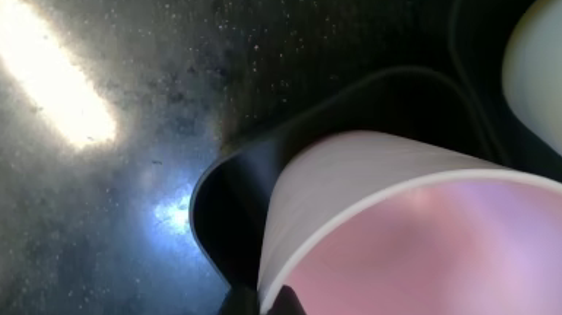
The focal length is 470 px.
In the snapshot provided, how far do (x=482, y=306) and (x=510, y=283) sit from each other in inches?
0.43

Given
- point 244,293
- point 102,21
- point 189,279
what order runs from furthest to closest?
point 189,279 → point 102,21 → point 244,293

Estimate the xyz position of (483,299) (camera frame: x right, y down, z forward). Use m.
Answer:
(0.060, 0.043, 0.146)

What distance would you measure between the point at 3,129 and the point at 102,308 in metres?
0.086

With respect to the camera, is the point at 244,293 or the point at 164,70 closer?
the point at 244,293

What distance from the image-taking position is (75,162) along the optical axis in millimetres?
176

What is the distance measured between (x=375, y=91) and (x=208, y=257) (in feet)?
0.312

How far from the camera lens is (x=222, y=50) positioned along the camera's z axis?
17.2cm

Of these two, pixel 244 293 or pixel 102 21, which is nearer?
pixel 244 293

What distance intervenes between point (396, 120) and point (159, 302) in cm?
12.4

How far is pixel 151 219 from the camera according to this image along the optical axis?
0.615 ft

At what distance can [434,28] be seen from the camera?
7.11 inches

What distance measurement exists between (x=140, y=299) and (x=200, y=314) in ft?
0.089

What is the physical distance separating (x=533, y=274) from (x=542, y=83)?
0.062m

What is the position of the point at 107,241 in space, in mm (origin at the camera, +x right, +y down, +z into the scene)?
(-71, 34, 187)

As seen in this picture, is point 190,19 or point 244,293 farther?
point 190,19

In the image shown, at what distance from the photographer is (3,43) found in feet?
0.522

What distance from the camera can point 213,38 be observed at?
170 millimetres

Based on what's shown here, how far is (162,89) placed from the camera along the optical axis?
0.569 ft

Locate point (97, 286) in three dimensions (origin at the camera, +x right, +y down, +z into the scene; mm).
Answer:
(-78, 55, 193)

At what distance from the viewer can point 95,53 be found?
16.5cm

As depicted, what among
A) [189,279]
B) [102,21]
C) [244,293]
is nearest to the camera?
[244,293]

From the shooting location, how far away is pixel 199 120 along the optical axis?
0.586ft
